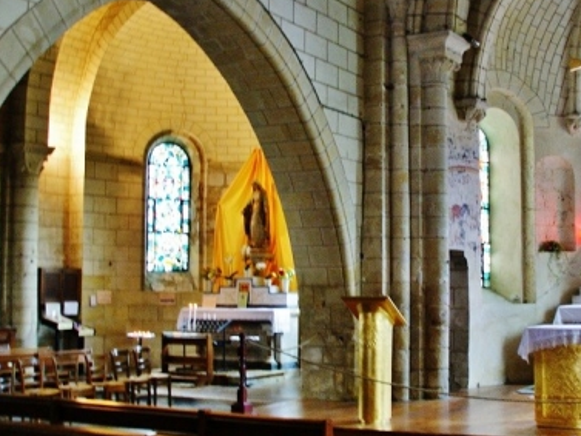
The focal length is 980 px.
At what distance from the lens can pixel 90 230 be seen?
586 inches

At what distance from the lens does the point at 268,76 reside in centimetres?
957

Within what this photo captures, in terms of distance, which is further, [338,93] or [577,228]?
[577,228]

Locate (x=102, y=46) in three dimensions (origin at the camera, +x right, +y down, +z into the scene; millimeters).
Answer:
(-2600, -2382, 13951)

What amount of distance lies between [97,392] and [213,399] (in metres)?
1.51

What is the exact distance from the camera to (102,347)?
14881 millimetres

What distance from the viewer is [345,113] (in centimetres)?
1056

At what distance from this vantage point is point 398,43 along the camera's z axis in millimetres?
10873

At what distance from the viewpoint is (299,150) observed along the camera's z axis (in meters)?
10.1

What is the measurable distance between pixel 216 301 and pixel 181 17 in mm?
5984

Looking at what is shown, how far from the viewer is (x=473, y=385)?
12.7 metres

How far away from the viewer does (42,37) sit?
6.94 m

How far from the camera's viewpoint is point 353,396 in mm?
10289

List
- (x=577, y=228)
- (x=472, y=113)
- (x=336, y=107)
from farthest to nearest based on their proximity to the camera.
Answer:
(x=577, y=228)
(x=472, y=113)
(x=336, y=107)

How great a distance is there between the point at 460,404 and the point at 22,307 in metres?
5.95

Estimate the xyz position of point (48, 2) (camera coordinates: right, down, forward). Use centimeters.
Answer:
(-167, -150, 701)

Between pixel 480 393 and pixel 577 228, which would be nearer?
pixel 480 393

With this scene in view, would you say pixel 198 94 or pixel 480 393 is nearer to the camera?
pixel 480 393

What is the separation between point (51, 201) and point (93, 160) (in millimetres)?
1157

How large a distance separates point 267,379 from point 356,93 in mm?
4172

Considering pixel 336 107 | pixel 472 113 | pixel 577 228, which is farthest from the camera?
pixel 577 228

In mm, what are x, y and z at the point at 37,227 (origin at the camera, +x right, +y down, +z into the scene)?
(-3407, 123, 13715)

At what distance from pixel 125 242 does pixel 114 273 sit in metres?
0.50
